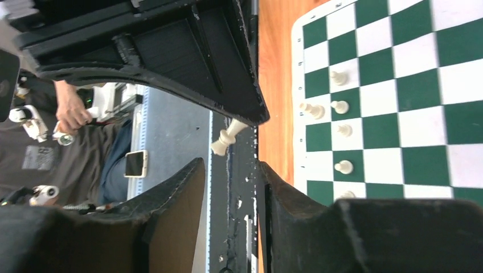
Of the board at (403, 45) and the cream-white pawn at (226, 139), the one with less distance to the fingertips is the cream-white pawn.
